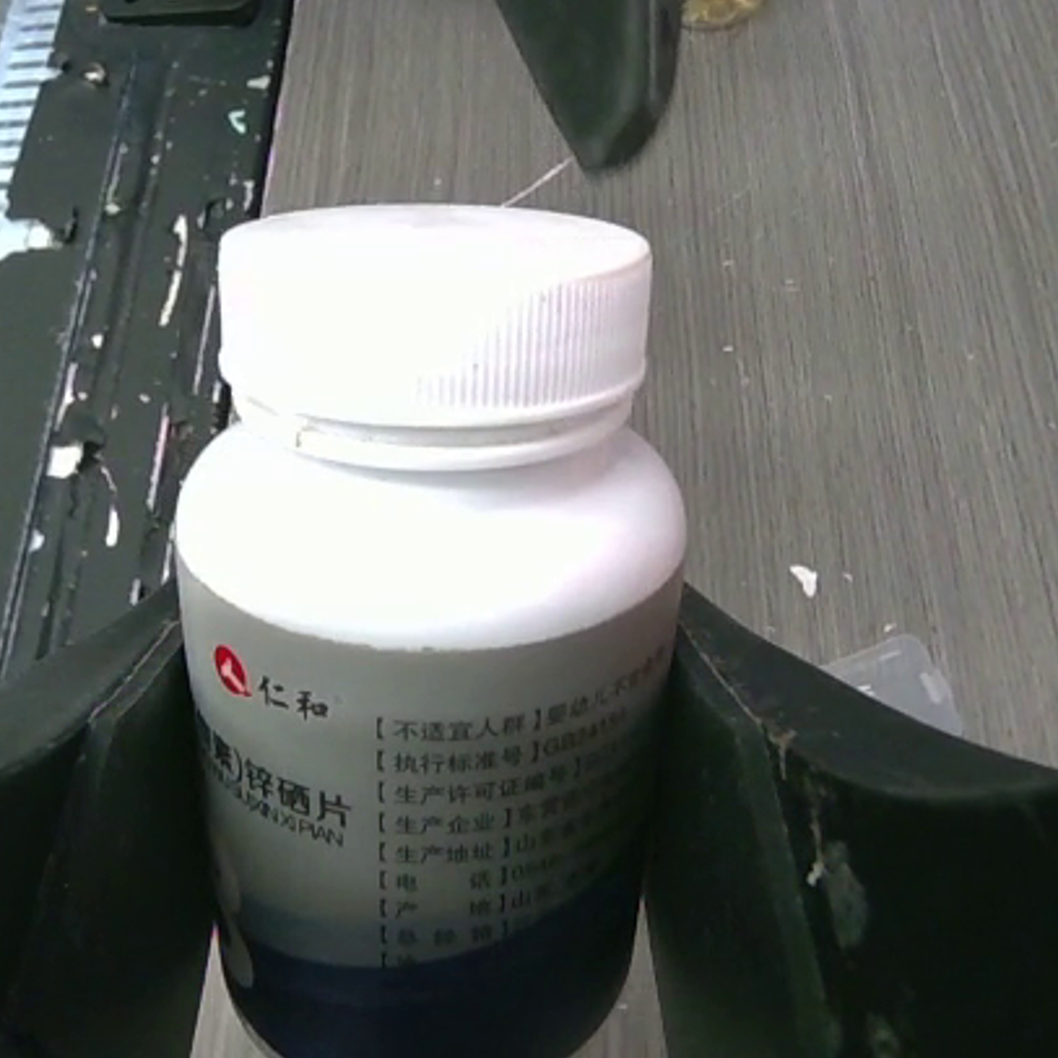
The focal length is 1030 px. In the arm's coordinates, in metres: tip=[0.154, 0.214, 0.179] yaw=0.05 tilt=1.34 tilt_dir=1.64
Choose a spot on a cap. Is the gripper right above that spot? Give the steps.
Cap: at (427, 313)
Going straight down, the gripper lands at: (431, 570)
Offset right in the image ~ 0.006 m
Offset up in the image ~ -0.003 m
Image right, in the arm's axes = (cos(yaw), sin(yaw)) = (cos(0.05), sin(0.05)) = (0.999, 0.050)
Image up, in the arm's axes = (-sin(yaw), cos(yaw)) = (-0.050, 0.999)
Move = offset right * image right + offset up * image up = 0.006 * (0.999, 0.050) + (-0.003) * (-0.050, 0.999) = (0.006, -0.003) m
Target = tip + move = (0.154, 0.214) + (0.006, -0.003) = (0.160, 0.211) m
Distance to move = sqrt(0.006**2 + (-0.003)**2) = 0.007 m
Lined up (within 0.02 m)? 0.007 < 0.02, so yes
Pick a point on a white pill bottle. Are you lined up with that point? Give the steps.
White pill bottle: at (435, 529)
Going straight down, the gripper lands at: (431, 570)
Offset right in the image ~ 0.006 m
Offset up in the image ~ -0.017 m, after correcting for the viewing angle (in raw pixels, the point is above the landing spot)
Image right, in the arm's axes = (cos(yaw), sin(yaw)) = (cos(0.05), sin(0.05)) = (0.999, 0.050)
Image up, in the arm's axes = (-sin(yaw), cos(yaw)) = (-0.050, 0.999)
Move = offset right * image right + offset up * image up = 0.006 * (0.999, 0.050) + (-0.017) * (-0.050, 0.999) = (0.007, -0.017) m
Target = tip + move = (0.154, 0.214) + (0.007, -0.017) = (0.161, 0.197) m
Distance to move = sqrt(0.007**2 + (-0.017)**2) = 0.018 m
Lined up (within 0.02 m)? 0.018 < 0.02, so yes
